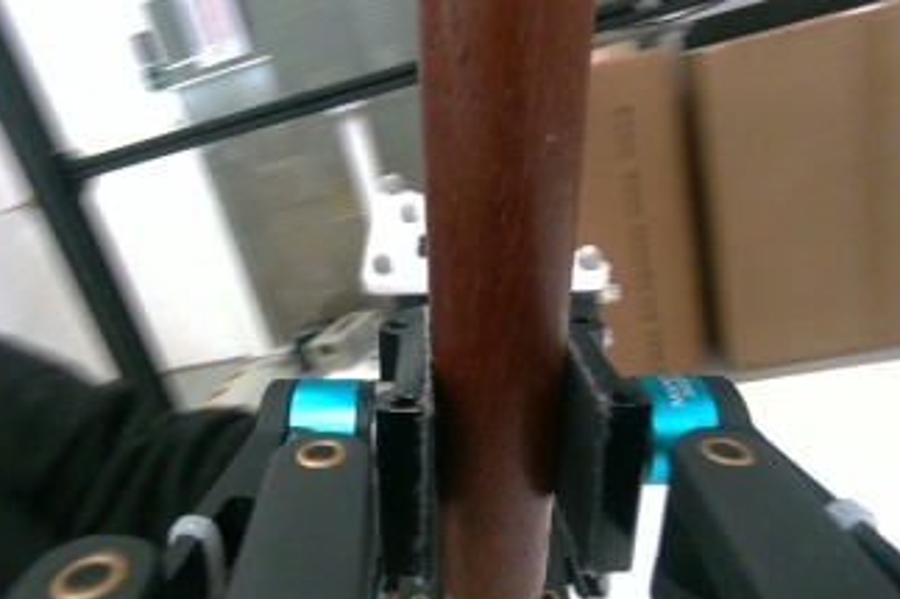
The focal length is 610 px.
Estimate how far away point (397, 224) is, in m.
0.185
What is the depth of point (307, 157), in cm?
282.9
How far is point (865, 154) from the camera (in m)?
1.478
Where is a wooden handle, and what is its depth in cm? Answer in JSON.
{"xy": [502, 62], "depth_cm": 6.8}
